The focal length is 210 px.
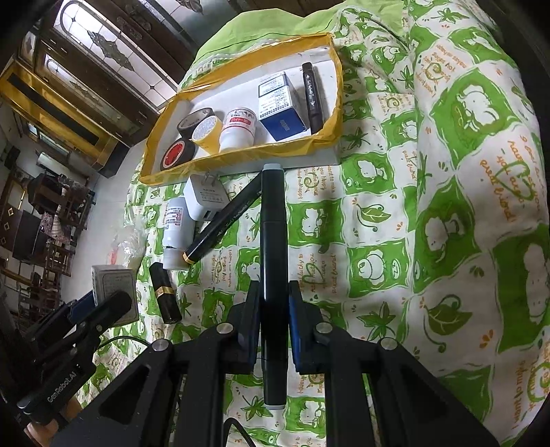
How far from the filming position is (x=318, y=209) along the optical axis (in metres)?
0.161

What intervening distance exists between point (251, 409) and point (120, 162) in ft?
9.640

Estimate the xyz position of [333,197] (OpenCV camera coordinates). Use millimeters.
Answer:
(46, -27, 159)

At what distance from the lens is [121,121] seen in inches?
64.13

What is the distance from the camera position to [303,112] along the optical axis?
0.624 ft

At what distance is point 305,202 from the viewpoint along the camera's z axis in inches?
6.63

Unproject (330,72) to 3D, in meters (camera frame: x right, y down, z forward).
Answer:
(0.068, -0.194, 0.196)

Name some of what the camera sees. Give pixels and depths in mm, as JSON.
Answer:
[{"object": "black marker", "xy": [273, 241], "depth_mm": 109}, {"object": "green-and-white quilt", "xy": [377, 224], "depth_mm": 139}, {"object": "tray", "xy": [241, 157], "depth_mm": 173}, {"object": "black lipstick tube", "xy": [165, 292], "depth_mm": 200}]

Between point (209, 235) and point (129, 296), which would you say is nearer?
point (129, 296)

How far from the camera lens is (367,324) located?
4.78 inches

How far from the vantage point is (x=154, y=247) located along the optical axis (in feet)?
0.799

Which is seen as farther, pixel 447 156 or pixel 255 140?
pixel 255 140

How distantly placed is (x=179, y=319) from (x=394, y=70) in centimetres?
34.0

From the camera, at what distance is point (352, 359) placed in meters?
0.058

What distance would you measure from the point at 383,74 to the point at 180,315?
0.339 metres

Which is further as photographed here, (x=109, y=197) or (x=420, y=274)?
(x=109, y=197)

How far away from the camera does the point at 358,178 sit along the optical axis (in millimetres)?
154

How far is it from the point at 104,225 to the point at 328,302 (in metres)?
2.417
